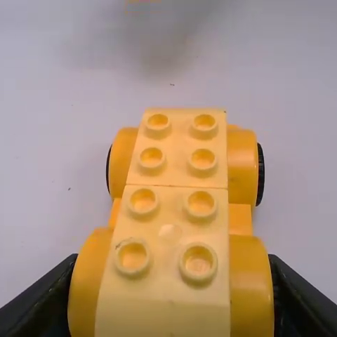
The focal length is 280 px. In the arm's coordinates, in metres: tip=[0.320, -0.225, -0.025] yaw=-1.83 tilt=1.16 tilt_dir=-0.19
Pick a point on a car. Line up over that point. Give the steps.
Car: at (172, 232)
Going straight down, the gripper lands at: (168, 270)
Gap right in the picture ≈ 0.005 m
Gap up in the picture ≈ 0.000 m
Picture right, in the arm's axes = (cos(yaw), sin(yaw)) = (cos(-1.83), sin(-1.83)) = (-0.256, -0.967)
Picture up, in the arm's axes = (-sin(yaw), cos(yaw)) = (0.967, -0.256)
Move = gap right × picture right + gap up × picture up = 0.005 × (-0.256, -0.967) + 0.000 × (0.967, -0.256) = (-0.001, -0.005) m
Goal = tip + move = (0.320, -0.225) + (-0.001, -0.005) = (0.319, -0.230) m
Distance to move = √((-0.001)² + (-0.005)²) = 0.005 m
Lined up before moving (within 0.02 m)? 0.005 < 0.02, so yes
